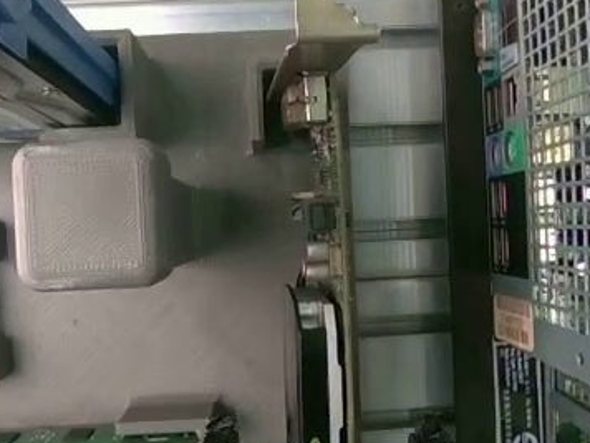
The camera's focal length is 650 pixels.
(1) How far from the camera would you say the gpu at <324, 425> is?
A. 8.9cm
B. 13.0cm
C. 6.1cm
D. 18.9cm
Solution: D.
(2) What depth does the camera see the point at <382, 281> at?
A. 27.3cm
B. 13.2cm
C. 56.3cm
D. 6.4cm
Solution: A.
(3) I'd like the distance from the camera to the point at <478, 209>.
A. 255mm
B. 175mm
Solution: A.
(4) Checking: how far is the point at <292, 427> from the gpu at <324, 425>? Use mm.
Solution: 19mm
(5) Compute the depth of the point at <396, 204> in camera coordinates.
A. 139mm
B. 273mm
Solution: B.
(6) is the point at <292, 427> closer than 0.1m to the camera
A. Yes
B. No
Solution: B.
